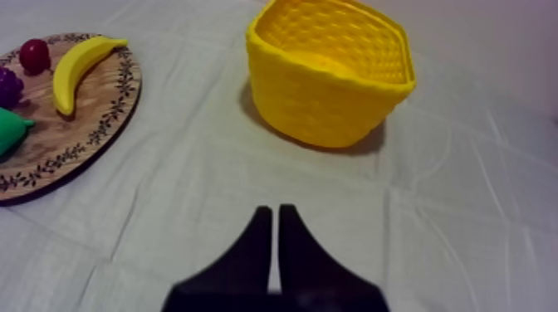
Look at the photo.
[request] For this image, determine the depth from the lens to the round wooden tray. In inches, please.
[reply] 10.8 inches
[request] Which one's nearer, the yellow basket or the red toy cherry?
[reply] The yellow basket
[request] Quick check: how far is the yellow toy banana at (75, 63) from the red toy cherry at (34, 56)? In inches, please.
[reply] 3.3 inches
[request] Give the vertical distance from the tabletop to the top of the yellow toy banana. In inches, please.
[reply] 1.4 inches
